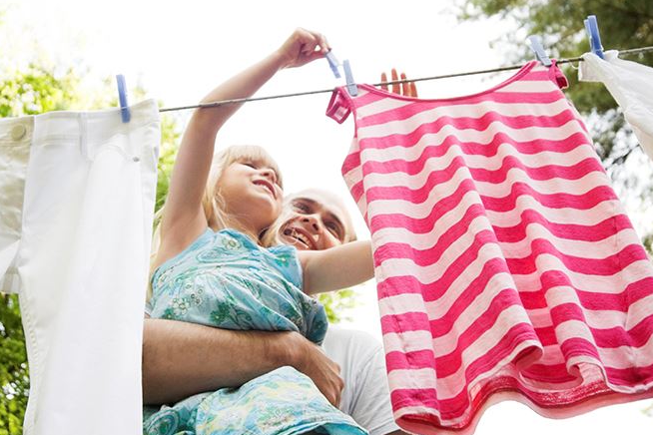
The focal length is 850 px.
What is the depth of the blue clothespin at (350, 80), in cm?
220.1
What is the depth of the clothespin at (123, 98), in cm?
199.0
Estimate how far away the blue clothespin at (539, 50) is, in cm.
223.0
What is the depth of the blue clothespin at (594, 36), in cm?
209.4
